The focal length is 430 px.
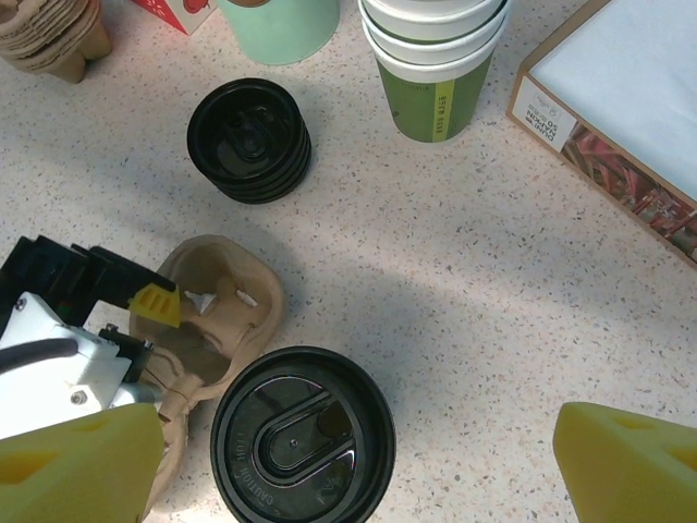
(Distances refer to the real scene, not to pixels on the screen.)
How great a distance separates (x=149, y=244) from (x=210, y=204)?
0.064 m

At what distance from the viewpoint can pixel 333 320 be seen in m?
0.324

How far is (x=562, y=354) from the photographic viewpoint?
0.290 meters

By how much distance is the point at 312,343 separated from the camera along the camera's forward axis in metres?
0.323

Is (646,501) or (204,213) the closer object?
(646,501)

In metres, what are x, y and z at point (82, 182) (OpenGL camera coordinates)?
(-0.257, 0.080, -0.405)

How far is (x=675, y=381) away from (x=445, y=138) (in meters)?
0.229

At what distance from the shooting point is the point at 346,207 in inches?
13.75

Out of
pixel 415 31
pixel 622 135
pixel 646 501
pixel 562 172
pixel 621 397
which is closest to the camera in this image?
pixel 646 501

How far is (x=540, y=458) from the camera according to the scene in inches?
10.82

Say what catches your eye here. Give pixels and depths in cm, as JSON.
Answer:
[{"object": "box", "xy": [621, 98], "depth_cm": 31.0}, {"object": "takeout coffee", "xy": [303, 436], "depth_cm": 19.0}, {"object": "brown pulp carrier", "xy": [223, 316], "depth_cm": 33.7}]

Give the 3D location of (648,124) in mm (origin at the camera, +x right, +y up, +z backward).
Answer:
(214, 101, -303)

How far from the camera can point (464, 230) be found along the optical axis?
12.87 inches

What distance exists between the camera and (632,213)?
301 mm

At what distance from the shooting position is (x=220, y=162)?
0.331 meters

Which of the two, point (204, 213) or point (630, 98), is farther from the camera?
point (204, 213)

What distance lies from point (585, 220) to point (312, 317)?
0.216 m

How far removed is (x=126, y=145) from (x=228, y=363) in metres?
0.242
